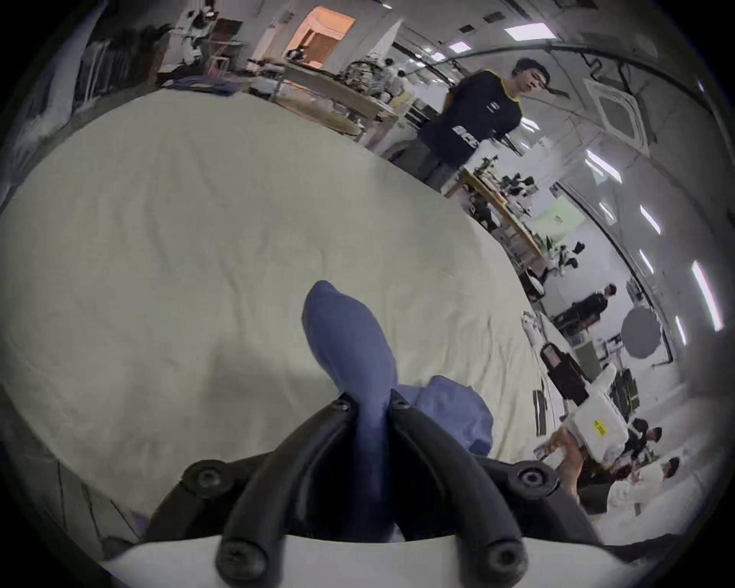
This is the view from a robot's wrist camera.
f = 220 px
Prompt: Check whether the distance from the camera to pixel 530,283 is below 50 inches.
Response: No.

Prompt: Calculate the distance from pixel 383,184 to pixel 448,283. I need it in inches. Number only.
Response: 15.2

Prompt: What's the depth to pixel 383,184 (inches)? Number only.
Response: 25.9

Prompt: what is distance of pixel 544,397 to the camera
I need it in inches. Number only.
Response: 22.5

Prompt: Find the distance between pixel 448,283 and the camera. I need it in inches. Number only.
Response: 21.4

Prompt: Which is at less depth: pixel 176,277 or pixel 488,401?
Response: pixel 176,277

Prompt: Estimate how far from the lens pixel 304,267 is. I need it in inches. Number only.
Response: 12.4

